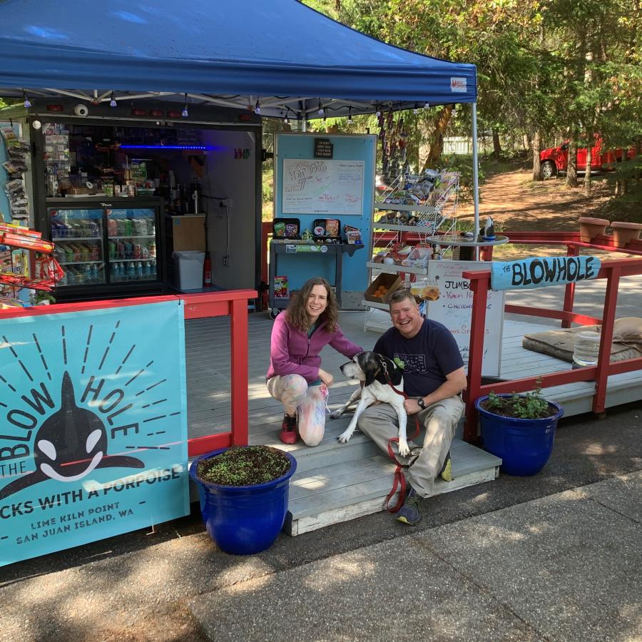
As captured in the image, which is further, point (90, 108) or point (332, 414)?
point (90, 108)

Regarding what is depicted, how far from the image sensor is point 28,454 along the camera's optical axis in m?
3.31

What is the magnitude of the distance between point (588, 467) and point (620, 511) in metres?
0.66

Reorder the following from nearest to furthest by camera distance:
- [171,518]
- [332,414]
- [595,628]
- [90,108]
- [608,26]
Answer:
[595,628] → [171,518] → [332,414] → [90,108] → [608,26]

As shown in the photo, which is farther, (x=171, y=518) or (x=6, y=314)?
(x=171, y=518)

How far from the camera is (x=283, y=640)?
296 cm

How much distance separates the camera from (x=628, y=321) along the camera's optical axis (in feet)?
22.3

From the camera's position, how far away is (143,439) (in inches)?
143

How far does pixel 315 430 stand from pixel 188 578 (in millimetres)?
1231

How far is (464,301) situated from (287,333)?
2.05 meters

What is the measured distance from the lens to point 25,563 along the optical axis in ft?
11.5

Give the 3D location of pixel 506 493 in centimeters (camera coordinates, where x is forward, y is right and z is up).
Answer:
(440, 116, -107)

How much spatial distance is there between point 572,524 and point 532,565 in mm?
562

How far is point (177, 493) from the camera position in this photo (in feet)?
12.6

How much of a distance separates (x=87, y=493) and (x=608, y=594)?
8.44ft

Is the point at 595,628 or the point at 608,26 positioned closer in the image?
the point at 595,628

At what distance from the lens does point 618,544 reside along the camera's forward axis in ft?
12.6

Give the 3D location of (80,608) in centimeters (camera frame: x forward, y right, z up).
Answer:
(316, -107, -128)

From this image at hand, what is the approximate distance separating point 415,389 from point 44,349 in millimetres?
2296

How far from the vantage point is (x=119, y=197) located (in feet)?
27.5

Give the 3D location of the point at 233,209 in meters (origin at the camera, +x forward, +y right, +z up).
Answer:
(8.75, -1.08, 1.38)

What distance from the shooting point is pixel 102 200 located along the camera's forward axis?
8258mm

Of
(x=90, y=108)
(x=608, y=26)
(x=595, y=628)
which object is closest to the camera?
(x=595, y=628)
